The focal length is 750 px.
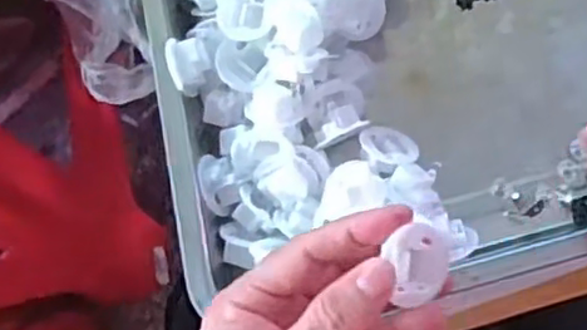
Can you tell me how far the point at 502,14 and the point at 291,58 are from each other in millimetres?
143

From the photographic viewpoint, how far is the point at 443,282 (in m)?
0.322

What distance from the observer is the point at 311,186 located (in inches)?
16.49

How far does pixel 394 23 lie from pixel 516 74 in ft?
0.296

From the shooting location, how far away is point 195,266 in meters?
0.403

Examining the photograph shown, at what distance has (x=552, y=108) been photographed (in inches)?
17.26

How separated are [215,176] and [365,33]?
12.3cm

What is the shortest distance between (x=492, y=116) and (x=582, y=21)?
0.088 m

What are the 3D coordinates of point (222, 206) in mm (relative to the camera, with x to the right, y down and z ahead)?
(-38, 22, 429)

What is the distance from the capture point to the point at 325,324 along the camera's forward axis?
293mm

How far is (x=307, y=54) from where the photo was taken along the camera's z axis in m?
0.424

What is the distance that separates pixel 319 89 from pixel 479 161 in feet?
0.342

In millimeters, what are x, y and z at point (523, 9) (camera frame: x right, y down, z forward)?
(148, -100, 460)

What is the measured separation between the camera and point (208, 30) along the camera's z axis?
1.495 ft

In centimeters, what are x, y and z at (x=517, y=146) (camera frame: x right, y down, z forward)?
(13.4, -1.1, 43.5)

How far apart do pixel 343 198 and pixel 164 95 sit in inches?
4.74

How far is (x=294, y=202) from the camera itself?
1.366ft

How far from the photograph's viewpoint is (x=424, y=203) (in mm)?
405
